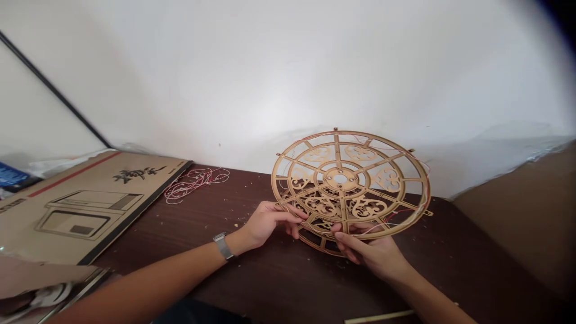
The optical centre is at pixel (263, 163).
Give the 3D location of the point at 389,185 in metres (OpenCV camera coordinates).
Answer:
(0.220, 0.050, 0.252)

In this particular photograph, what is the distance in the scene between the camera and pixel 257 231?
0.824ft

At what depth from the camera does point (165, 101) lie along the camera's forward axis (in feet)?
1.406

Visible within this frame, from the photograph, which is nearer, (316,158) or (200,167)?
(316,158)

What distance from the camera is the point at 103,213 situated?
360 millimetres

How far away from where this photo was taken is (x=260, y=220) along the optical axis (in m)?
0.259

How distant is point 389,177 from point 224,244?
329 mm

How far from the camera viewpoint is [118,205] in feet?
1.255

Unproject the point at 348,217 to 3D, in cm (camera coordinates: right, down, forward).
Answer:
(14.8, 12.2, 25.3)

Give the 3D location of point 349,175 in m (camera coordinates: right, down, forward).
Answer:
(0.161, 0.029, 0.271)

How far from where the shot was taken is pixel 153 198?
1.360 feet

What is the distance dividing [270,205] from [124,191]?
0.434 m

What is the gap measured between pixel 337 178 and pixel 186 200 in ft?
1.305

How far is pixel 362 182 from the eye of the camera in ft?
0.867

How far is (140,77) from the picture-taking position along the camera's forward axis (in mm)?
403

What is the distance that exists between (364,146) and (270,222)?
0.258m

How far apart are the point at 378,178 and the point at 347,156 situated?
70 mm

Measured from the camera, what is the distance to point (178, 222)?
35.5 cm

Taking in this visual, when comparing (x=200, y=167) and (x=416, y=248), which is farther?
(x=200, y=167)

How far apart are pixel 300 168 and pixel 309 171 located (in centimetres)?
1.9
